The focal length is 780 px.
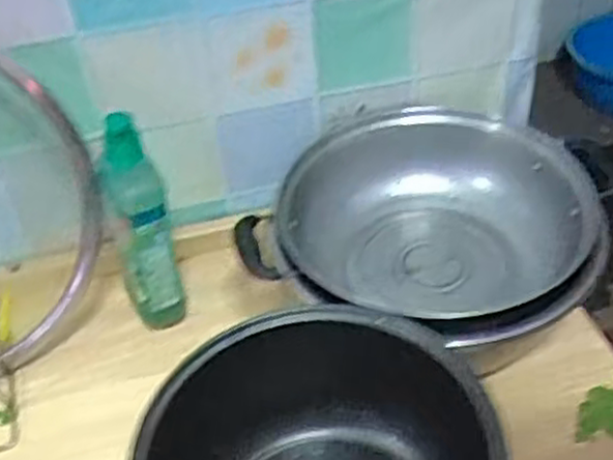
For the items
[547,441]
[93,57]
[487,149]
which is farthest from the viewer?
[487,149]

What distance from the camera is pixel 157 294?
2.270ft

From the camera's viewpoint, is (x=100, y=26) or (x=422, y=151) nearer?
(x=100, y=26)

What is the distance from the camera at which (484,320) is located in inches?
21.97

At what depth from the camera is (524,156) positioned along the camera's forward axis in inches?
28.33

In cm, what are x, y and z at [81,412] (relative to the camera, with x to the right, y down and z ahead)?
(-19.0, 15.5, 66.8)

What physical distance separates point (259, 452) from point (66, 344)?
0.22 meters

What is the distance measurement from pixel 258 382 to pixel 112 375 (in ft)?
0.54

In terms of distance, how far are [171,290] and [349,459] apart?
0.22 metres

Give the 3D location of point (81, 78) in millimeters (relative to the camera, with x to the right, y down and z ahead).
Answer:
(-188, -127, 661)

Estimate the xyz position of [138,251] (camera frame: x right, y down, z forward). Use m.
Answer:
(-0.138, 0.017, 0.649)

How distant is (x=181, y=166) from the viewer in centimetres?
74.1

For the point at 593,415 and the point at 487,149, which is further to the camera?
the point at 487,149

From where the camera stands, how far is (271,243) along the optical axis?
63.0cm

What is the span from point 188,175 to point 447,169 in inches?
9.81

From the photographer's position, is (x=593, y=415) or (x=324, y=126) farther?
(x=324, y=126)

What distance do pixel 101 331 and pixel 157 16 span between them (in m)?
0.29

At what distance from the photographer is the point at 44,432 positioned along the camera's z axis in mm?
653

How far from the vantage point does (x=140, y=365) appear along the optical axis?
2.283 ft

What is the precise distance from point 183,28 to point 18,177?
0.21m

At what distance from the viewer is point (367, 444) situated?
60.5 cm

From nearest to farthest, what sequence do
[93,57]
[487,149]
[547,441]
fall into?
[547,441]
[93,57]
[487,149]

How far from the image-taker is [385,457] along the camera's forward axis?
59.5 centimetres
